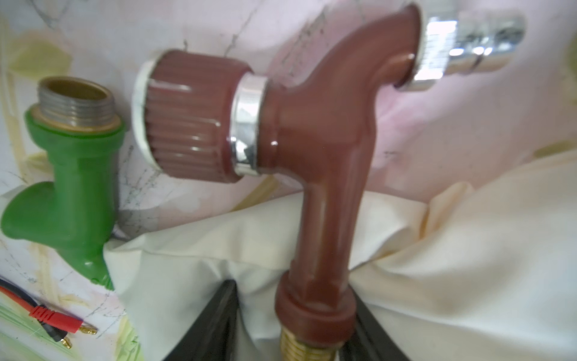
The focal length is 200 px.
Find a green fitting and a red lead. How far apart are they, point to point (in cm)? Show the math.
Green fitting: pixel (68, 187), depth ≈ 8.5 cm
Red lead: pixel (56, 319), depth ≈ 15.8 cm
Gap across the image ≈ 13.4 cm
Depth gap = 15.8 - 8.5 = 7.3 cm
Straight-line distance = √(gap across the image² + depth gap²) = √(13.4² + 7.3²) = 15.3 cm
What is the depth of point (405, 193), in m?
0.096
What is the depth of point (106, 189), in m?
0.094
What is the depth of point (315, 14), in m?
0.071
